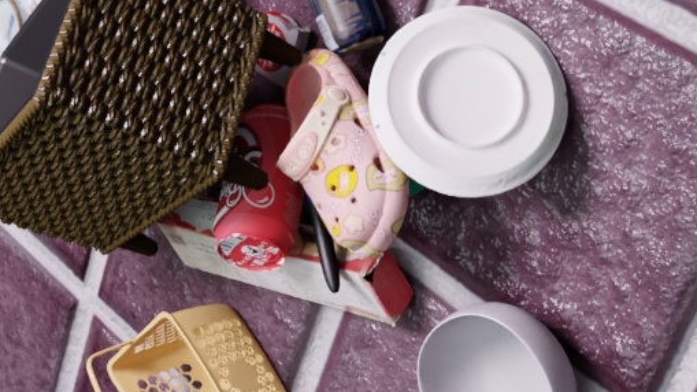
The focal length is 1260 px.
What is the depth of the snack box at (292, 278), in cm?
118.9
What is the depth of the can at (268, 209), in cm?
114.2
